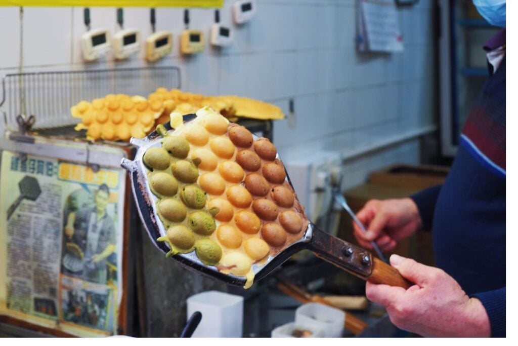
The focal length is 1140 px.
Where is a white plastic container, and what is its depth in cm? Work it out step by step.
Location: (217, 314)
Edges: (187, 302), (242, 324)
Apparent span = sqrt((242 - 187)^2 + (324 - 302)^2) = 59 px
Real span ≈ 9.1 cm
Distance from the camera = focal length * real span / apparent span = 1140 * 9.1 / 59 = 175.8 cm
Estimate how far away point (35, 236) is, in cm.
168.1
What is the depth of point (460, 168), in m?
1.78
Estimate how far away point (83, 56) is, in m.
1.84
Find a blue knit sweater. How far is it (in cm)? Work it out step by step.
Location: (476, 205)
Edges: (492, 336), (503, 62)
Apparent span = sqrt((503 - 492)^2 + (336 - 62)^2) = 274 px
Real span ≈ 41.4 cm
Distance from the camera = focal length * real span / apparent span = 1140 * 41.4 / 274 = 172.2 cm
